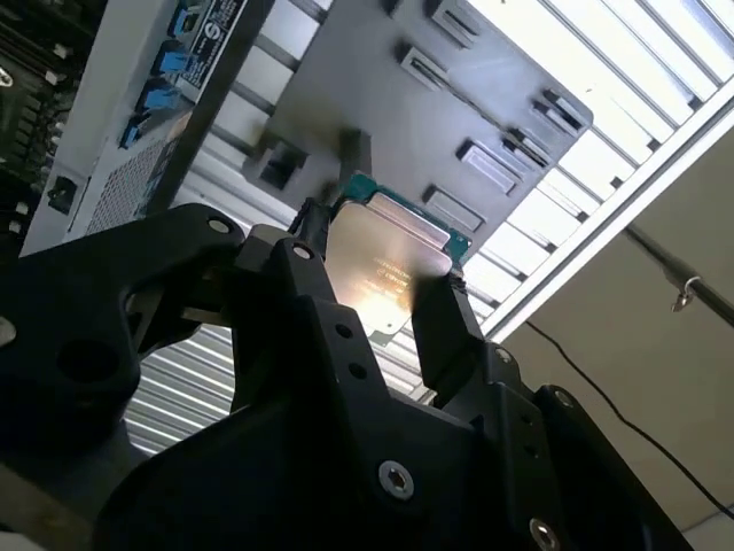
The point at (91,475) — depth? 5.8cm
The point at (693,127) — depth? 37.5cm
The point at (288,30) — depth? 33.3cm
